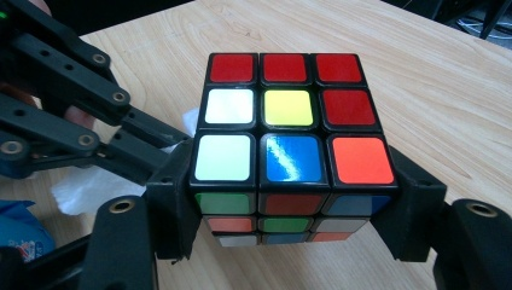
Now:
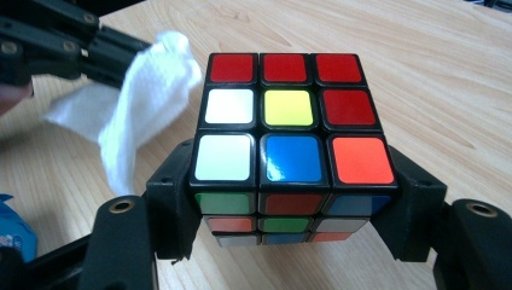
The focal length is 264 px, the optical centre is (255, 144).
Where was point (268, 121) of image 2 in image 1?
moved
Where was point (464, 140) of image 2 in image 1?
[462, 170]
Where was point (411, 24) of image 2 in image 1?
[415, 53]
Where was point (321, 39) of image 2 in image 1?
hidden
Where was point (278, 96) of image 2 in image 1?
moved
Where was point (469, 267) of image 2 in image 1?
on the gripper
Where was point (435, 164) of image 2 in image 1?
hidden
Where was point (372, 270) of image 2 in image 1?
out of view
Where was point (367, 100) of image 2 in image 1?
on the gripper
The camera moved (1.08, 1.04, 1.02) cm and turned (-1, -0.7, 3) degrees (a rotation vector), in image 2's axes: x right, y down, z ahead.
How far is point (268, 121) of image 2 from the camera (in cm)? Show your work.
In image 1: it moved, so can't triangulate
Depth by eye: about 7.6 cm
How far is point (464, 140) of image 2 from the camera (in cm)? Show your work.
In image 1: (462, 170)
Lens distortion: small
With the camera's turn undone = (462, 170) rotated by (1, 0.7, -3) degrees = (468, 155)
Shift in y = 155 - 140 = 15 px
Pixels from centre = 155 - 144 = 11 px
Depth = (focal length * move down - pixels from centre * move ahead) / shift = (264 * 1.04 - 11 * 1.02) / 15 = (274.56 - 11.22) / 15 = 263.34 / 15 = 17.6 cm
